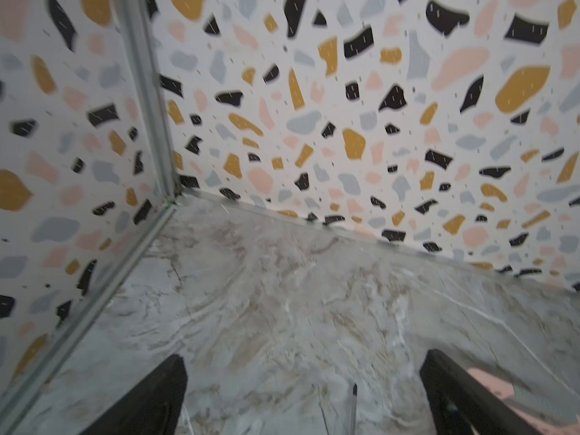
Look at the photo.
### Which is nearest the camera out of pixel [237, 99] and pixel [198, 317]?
pixel [198, 317]

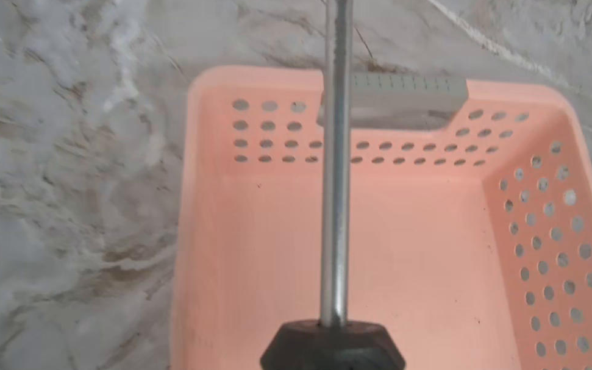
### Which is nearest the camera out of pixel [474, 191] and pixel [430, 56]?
pixel [474, 191]

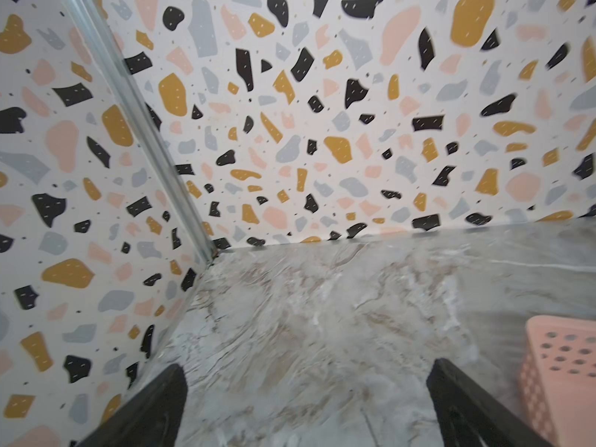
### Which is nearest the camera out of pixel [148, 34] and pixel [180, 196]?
pixel [148, 34]

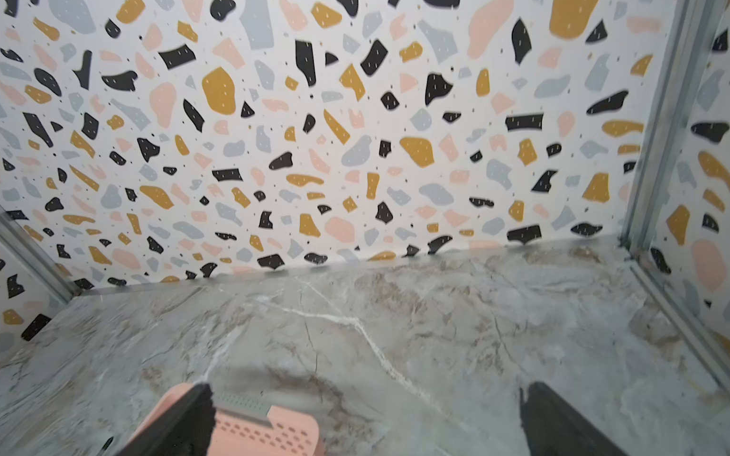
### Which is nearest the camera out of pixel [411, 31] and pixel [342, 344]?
pixel [411, 31]

